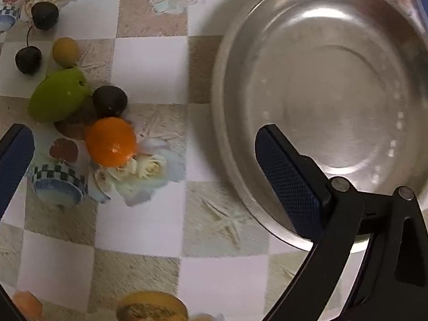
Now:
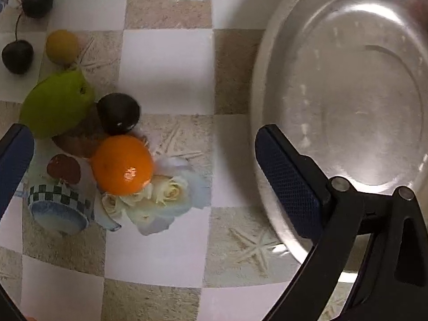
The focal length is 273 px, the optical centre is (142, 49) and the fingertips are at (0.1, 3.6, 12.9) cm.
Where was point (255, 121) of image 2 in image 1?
[216, 108]
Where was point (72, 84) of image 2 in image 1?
[72, 77]
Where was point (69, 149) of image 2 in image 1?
[68, 133]
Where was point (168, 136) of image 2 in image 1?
[150, 122]
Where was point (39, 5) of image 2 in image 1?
[46, 19]
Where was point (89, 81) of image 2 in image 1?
[87, 78]
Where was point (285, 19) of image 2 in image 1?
[241, 26]
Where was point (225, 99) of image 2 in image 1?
[198, 91]
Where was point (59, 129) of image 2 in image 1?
[60, 115]
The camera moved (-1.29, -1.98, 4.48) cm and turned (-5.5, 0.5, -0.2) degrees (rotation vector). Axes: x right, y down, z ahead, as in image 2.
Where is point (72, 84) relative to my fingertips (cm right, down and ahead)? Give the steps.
Match in image 1: (72, 77)
Lens distortion: small
Corrected for the turn = (72, 77) rotated by (5.5, -0.5, 0.2) degrees = (70, 50)
Shift in y = 50 − 84 = -34 px
Pixels from centre = 50 − 49 = 1 px
Depth = (focal length × move down − pixels from centre × move ahead) ÷ shift = (273 × (-1.98) − 1 × 4.48) ÷ (-34) = (-540.54 − 4.48) ÷ (-34) = -545.02 ÷ (-34) = 16.0 cm
Right of the camera = (x − centre x) × depth ÷ focal length = (72 − 142) × 16.0 ÷ 273 = -4.1 cm
Down from the camera = (y − centre y) × depth ÷ focal length = (84 − 49) × 16.0 ÷ 273 = 2.1 cm
From the fingertips = (right, down, depth) − fingertips = (-4.1, 2.1, 16.0) − (0.1, 3.6, 12.9) = (-4.2, -1.5, 3.1) cm
Would closing now pinch that exact spot? no
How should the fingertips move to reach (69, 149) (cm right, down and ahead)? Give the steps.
Match in image 1: (68, 133)
Lens distortion: large, but it mostly cancels out here
Corrected for the turn = (68, 133) rotated by (5.5, -0.5, 0.2) degrees = (67, 105)
Shift in y = 105 − 149 = -44 px
Pixels from centre = 105 − 49 = 56 px
Depth = (focal length × move down − pixels from centre × move ahead) ÷ shift = (273 × (-1.98) − 56 × 4.48) ÷ (-44) = (-540.54 − 250.88) ÷ (-44) = -791.42 ÷ (-44) = 18.0 cm
Right of the camera ≈ -5.2 cm
Down from the camera ≈ 7.1 cm
From the fingertips = (right, down, depth) − fingertips = (-5.2, 7.1, 18.0) − (0.1, 3.6, 12.9) = (-5.3, 3.5, 5.1) cm
Would closing now pinch that exact spot? no
